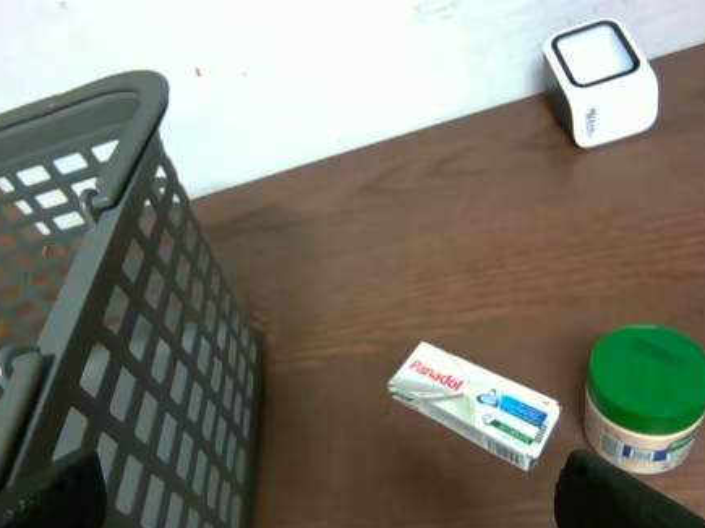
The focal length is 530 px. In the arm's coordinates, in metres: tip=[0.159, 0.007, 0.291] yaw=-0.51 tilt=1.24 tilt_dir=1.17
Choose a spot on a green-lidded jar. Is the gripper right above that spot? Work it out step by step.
Green-lidded jar: pixel (645, 397)
Where the gripper would land: below the image
Gap right in the image ≈ 0.125 m
Gap up in the image ≈ 0.125 m
Image right, in the arm's axes = (cos(yaw), sin(yaw)) = (cos(-0.51), sin(-0.51)) = (0.873, -0.488)
Image up, in the arm's axes = (-sin(yaw), cos(yaw)) = (0.488, 0.873)
Move = gap right × image right + gap up × image up = 0.125 × (0.873, -0.488) + 0.125 × (0.488, 0.873) = (0.170, 0.048) m
New position = tip + move = (0.159, 0.007) + (0.170, 0.048) = (0.329, 0.055) m
Length of the move = √(0.170² + 0.048²) = 0.177 m
Lined up (within 0.02 m)? 0.177 ≥ 0.02, so no
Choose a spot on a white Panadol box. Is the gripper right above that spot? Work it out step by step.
White Panadol box: pixel (474, 404)
Where the gripper would land: below the image
Gap right in the image ≈ 0.028 m
Gap up in the image ≈ 0.171 m
Image right, in the arm's axes = (cos(yaw), sin(yaw)) = (cos(-0.51), sin(-0.51)) = (0.873, -0.488)
Image up, in the arm's axes = (-sin(yaw), cos(yaw)) = (0.488, 0.873)
Move = gap right × image right + gap up × image up = 0.028 × (0.873, -0.488) + 0.171 × (0.488, 0.873) = (0.108, 0.136) m
New position = tip + move = (0.159, 0.007) + (0.108, 0.136) = (0.267, 0.143) m
Length of the move = √(0.108² + 0.136²) = 0.174 m
Lined up (within 0.02 m)? 0.174 ≥ 0.02, so no
